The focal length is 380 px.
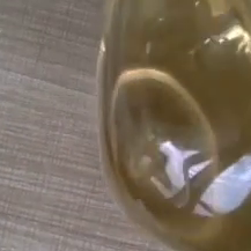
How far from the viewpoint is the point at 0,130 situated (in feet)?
0.636

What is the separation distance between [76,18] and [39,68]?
3.6 centimetres

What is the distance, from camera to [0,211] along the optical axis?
185 millimetres

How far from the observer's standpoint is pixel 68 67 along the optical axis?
20.5 centimetres

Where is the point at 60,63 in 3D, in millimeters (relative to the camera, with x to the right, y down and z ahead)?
(-35, -34, 206)

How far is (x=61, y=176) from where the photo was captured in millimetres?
193

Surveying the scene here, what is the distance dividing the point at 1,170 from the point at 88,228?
5.3 cm

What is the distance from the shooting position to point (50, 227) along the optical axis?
0.612ft

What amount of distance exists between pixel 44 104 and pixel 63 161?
32mm

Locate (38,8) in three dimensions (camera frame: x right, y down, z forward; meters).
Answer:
(-0.048, -0.065, 0.211)

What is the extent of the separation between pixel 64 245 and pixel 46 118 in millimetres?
66

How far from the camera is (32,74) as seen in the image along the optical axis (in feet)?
0.665

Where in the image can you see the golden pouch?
(236,90)

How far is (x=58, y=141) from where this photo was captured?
19.6cm

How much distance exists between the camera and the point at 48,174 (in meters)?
0.192
